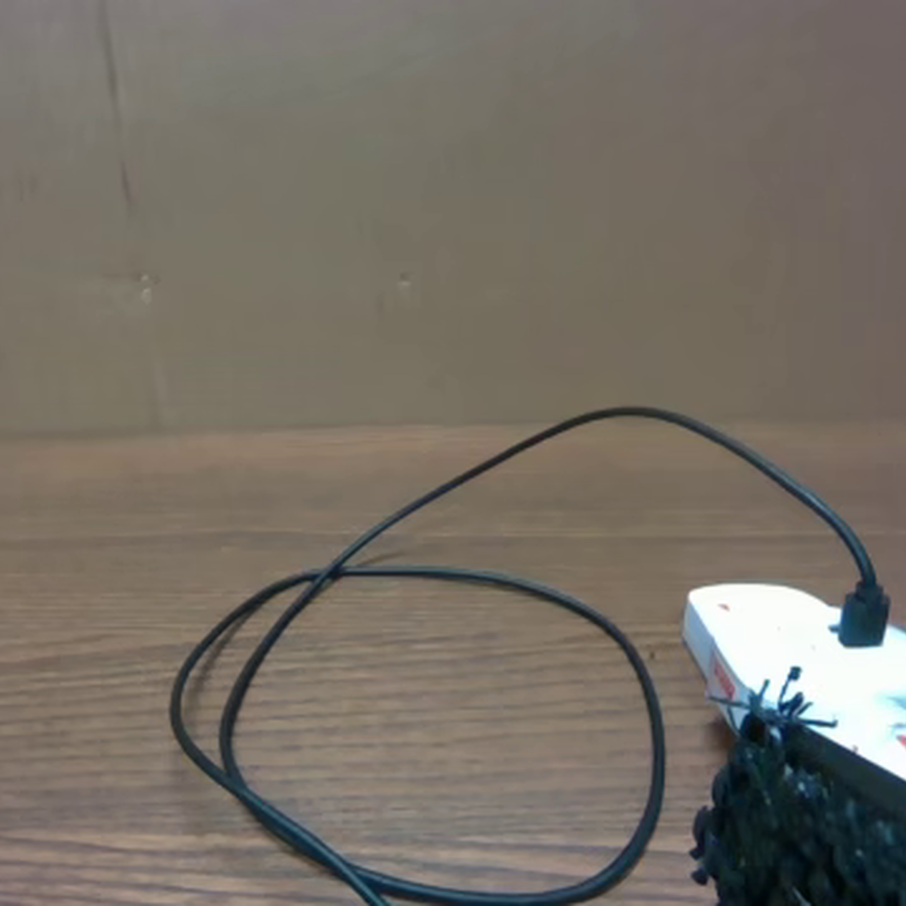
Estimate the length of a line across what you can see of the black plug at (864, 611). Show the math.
True size ≈ 2.3 cm
Edges: (859, 645), (869, 583)
Size in the image = sqrt((869 - 859)^2 + (645 - 583)^2) = 63 px
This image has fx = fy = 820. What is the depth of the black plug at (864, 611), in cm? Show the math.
Depth = focal length * true size / size in the image = 820 * 2.3 / 63 = 29.9 cm
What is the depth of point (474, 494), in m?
0.530
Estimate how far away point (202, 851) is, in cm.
29.8
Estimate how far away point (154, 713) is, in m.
0.364
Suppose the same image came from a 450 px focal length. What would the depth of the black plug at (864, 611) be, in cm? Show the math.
Depth = focal length * true size / size in the image = 450 * 2.3 / 63 = 16.4 cm
